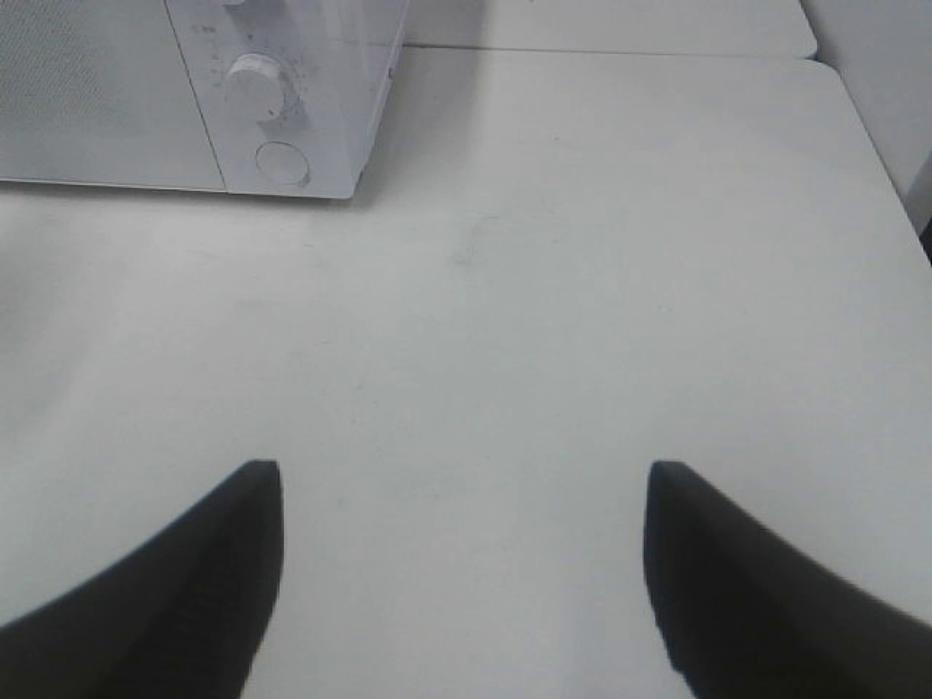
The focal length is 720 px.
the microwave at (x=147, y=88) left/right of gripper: Left
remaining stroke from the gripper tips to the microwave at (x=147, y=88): 39.6 cm
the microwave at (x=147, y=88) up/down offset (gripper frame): 4.4 cm up
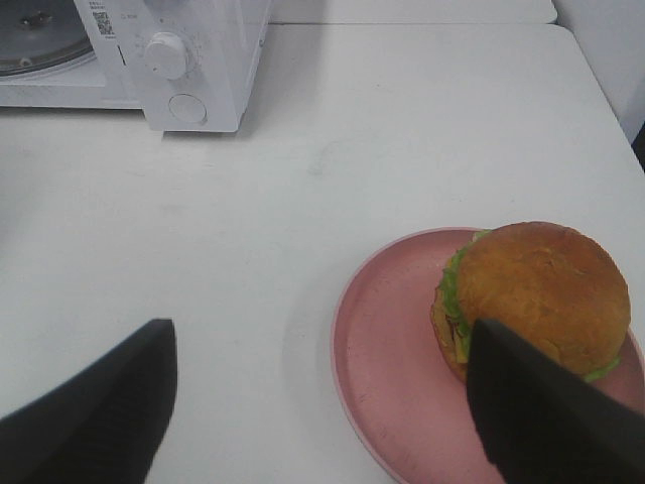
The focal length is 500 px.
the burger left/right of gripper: Right
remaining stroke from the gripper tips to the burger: 15.8 cm
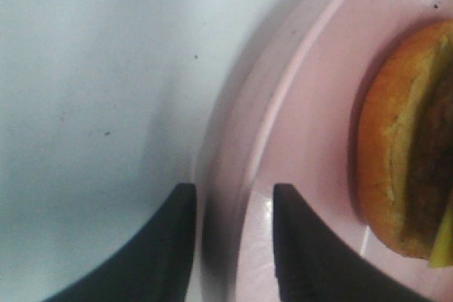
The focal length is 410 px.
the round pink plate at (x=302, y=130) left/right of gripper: Right
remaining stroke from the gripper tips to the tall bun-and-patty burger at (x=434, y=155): 3.0 cm
